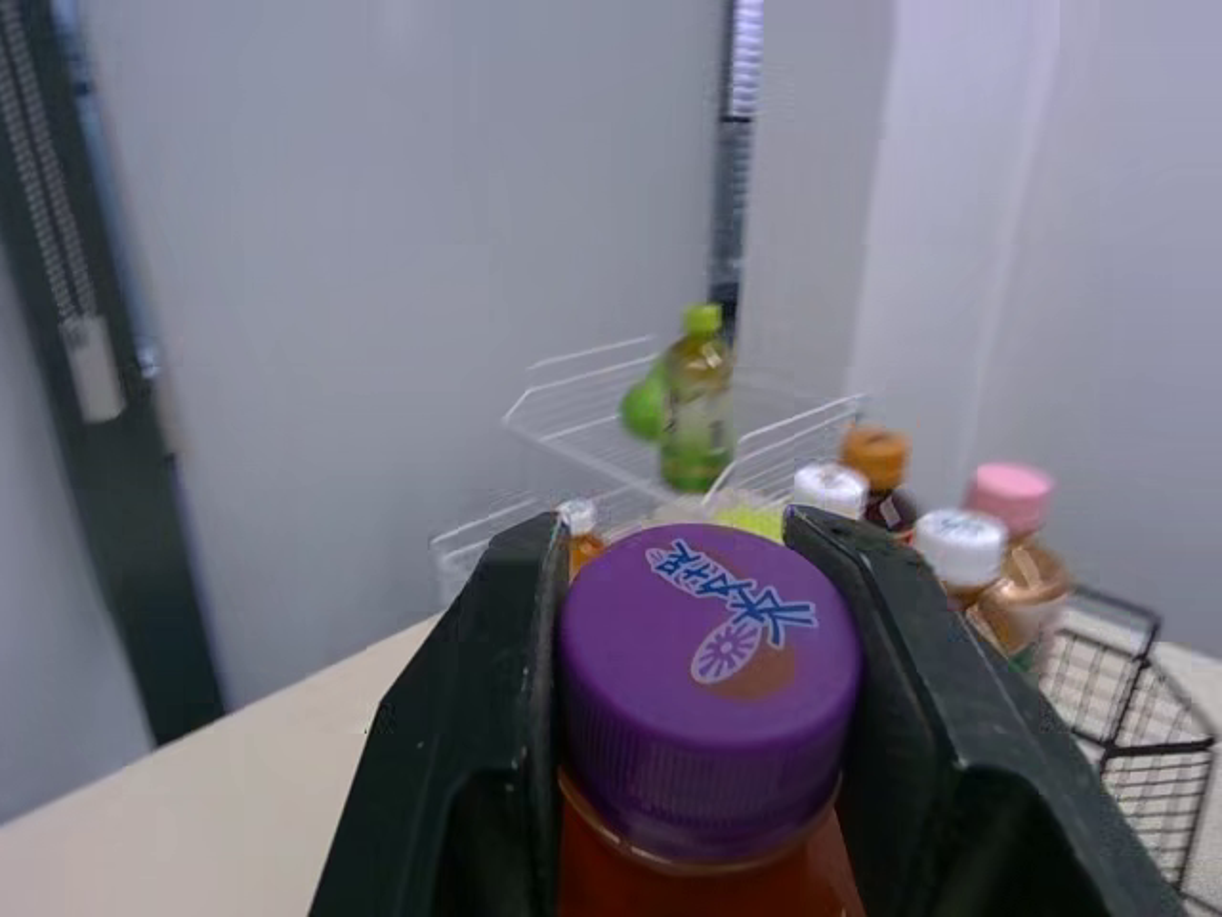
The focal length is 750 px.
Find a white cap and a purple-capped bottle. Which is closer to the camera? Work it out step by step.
White cap: pixel (833, 488), depth: about 31.1 cm
Purple-capped bottle: pixel (711, 654), depth: about 7.1 cm
Compare the depths: 7.1 < 31.1
Closer to the camera: purple-capped bottle
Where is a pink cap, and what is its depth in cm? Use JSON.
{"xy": [1007, 491], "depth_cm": 30.4}
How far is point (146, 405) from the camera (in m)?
0.584
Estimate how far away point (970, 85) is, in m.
0.814
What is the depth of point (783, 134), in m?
0.895
